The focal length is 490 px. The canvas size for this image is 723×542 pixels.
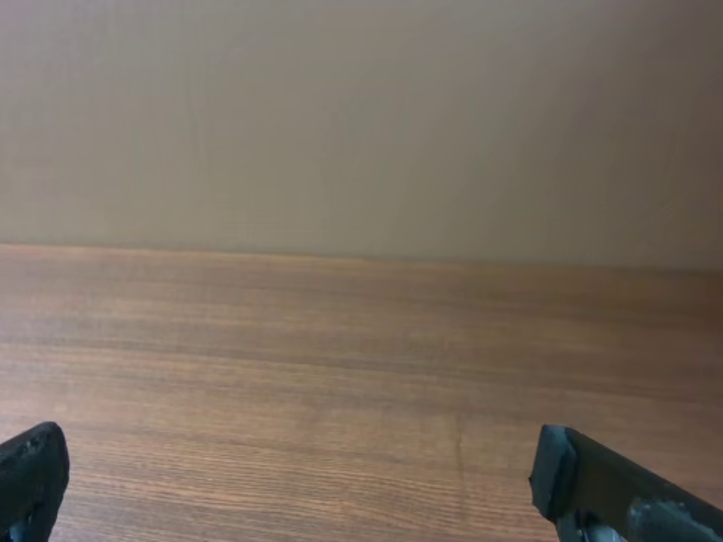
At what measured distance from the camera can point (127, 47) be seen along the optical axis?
531 millimetres

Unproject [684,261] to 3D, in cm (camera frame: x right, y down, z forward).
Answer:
(39.3, -1.2, 63.9)

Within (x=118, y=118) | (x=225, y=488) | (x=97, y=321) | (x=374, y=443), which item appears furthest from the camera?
(x=118, y=118)

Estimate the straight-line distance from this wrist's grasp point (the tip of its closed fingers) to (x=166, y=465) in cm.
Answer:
27.0

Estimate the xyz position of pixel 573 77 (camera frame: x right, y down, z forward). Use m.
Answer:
(0.225, -0.208, 0.547)

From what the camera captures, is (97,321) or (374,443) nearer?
(374,443)

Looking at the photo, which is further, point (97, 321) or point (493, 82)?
point (493, 82)

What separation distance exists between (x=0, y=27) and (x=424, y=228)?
1.824 ft

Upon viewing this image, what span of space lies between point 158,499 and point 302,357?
0.565ft

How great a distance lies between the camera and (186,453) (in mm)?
326

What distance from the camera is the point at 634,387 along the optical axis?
1.384 feet

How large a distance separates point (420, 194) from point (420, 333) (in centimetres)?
19.8

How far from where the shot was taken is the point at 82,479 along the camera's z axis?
300 mm

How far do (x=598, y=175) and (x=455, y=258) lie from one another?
186 millimetres

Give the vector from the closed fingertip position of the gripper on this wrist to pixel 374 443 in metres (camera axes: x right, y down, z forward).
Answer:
(0.019, 0.087, 0.254)

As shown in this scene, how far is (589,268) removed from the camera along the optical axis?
2.070 feet

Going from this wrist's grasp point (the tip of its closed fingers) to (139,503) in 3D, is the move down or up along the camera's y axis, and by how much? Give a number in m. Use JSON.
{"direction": "down", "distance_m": 0.110}

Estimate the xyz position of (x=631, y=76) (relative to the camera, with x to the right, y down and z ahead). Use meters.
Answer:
(0.284, -0.206, 0.545)

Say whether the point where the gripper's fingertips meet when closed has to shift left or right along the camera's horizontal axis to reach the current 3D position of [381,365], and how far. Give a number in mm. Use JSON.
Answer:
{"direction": "right", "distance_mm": 27}

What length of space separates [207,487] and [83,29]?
0.52 meters

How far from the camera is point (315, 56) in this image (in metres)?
0.54

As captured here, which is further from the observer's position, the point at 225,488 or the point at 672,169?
the point at 672,169

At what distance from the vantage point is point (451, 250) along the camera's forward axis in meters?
0.64

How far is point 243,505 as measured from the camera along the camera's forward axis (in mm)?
294

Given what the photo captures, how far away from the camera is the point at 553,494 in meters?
0.10

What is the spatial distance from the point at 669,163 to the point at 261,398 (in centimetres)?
52.1

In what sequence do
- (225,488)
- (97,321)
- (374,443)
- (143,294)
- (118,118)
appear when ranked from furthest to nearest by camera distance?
(118,118), (143,294), (97,321), (374,443), (225,488)
